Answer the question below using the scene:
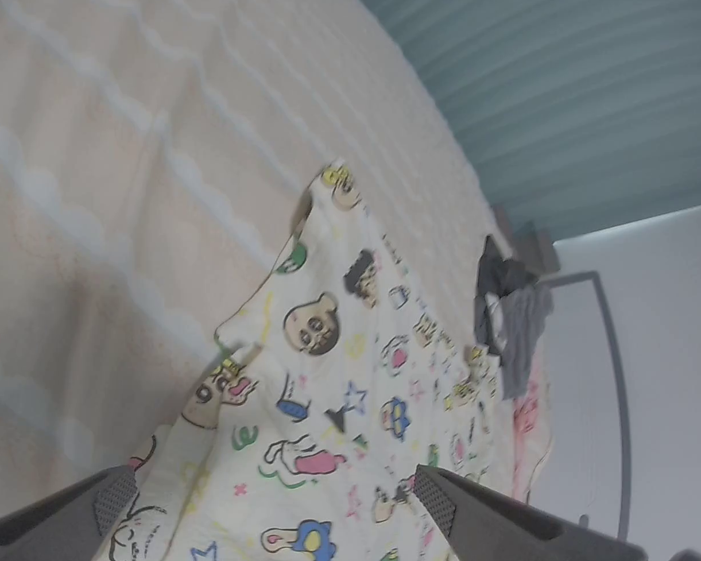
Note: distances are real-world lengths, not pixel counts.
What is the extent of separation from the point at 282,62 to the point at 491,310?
632mm

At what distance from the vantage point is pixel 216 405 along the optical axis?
12.9 cm

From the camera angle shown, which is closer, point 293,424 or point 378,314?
point 293,424

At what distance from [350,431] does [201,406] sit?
0.430ft

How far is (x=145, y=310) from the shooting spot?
4.74 inches

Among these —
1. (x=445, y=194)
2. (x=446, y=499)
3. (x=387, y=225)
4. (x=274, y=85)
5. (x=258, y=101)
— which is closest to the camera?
(x=446, y=499)

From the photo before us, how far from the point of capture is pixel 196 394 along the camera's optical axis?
12.6 cm

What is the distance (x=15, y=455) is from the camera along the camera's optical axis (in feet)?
0.176

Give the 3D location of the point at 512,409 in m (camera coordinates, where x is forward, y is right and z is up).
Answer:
(0.823, 0.506, -0.363)

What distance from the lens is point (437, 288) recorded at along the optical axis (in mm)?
456

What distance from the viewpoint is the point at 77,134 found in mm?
108

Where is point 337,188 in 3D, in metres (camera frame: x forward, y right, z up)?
(0.265, -0.009, 0.082)

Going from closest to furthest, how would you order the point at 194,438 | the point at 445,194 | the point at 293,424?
the point at 194,438
the point at 293,424
the point at 445,194

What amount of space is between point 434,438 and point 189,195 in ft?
1.229

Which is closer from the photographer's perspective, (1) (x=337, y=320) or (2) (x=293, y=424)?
(2) (x=293, y=424)

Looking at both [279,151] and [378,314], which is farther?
[378,314]

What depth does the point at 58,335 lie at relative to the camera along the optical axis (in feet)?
0.274

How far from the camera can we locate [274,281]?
19.0 centimetres

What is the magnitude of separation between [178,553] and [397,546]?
0.703ft

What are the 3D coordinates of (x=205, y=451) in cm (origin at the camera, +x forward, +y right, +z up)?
(10.9, -6.3, -7.7)

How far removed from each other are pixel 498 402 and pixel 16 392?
0.841 m

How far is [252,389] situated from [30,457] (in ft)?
0.373

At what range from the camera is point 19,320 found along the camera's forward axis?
71mm
